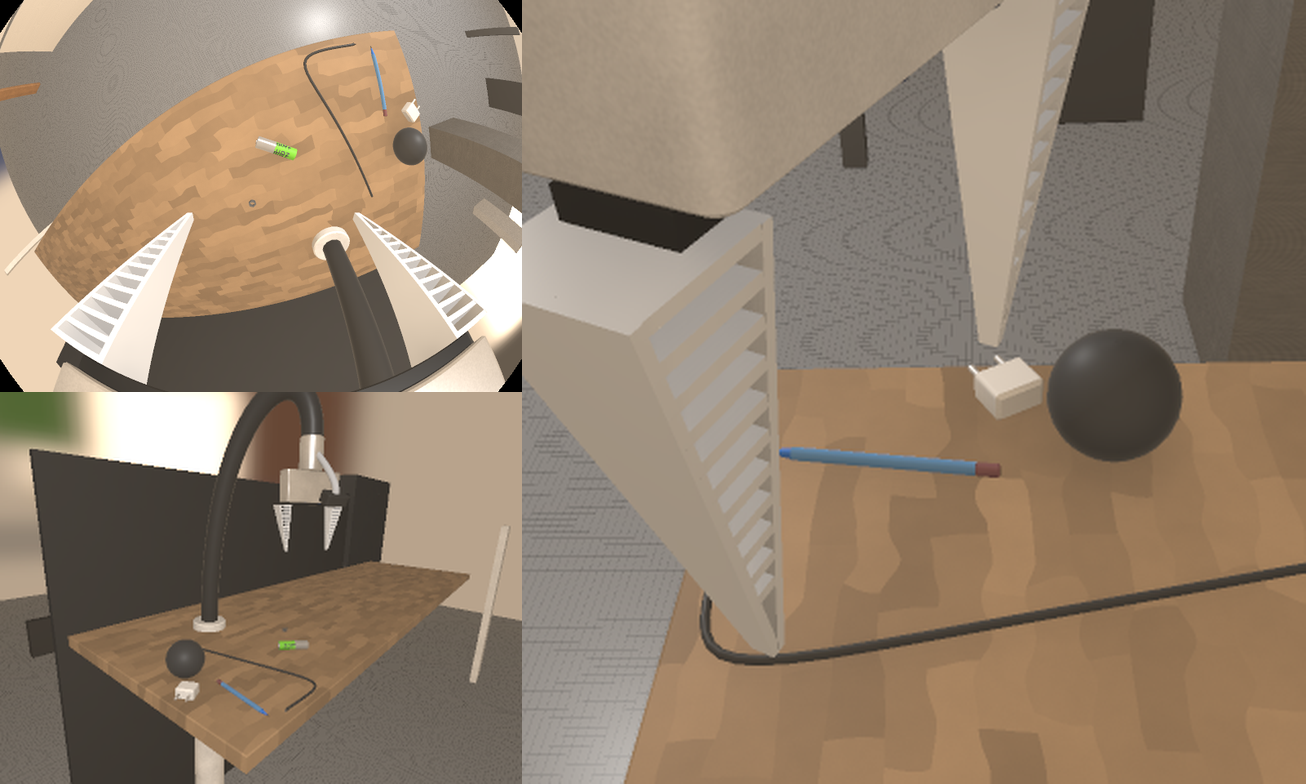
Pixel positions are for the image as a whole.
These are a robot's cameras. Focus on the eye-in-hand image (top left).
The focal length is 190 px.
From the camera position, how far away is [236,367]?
1.395ft

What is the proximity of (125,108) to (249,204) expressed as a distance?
134.7cm

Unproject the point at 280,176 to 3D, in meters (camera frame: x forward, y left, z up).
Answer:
(0.356, -0.036, 0.036)

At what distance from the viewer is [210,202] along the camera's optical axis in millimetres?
381

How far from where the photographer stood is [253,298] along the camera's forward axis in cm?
53.0

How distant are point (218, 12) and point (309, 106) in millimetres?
1165

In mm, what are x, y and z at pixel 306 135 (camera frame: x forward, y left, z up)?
(321, -80, 106)

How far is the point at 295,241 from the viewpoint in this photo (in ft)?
1.394

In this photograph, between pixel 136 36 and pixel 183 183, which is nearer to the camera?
pixel 183 183

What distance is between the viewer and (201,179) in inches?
14.15

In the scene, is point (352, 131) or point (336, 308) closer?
point (352, 131)

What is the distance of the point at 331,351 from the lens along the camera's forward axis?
0.379 m

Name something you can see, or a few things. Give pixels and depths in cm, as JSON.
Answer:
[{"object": "battery", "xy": [276, 148], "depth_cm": 31.1}, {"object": "ball", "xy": [410, 146], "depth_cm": 25.8}, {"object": "pen", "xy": [379, 82], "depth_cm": 26.2}, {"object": "charger", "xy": [410, 111], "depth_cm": 26.8}]

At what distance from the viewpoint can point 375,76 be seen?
0.263 metres

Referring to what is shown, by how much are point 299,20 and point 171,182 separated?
122.7 centimetres

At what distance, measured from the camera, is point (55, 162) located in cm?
119.2

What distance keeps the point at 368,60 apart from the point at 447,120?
166.2 centimetres

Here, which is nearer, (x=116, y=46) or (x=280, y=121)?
(x=280, y=121)
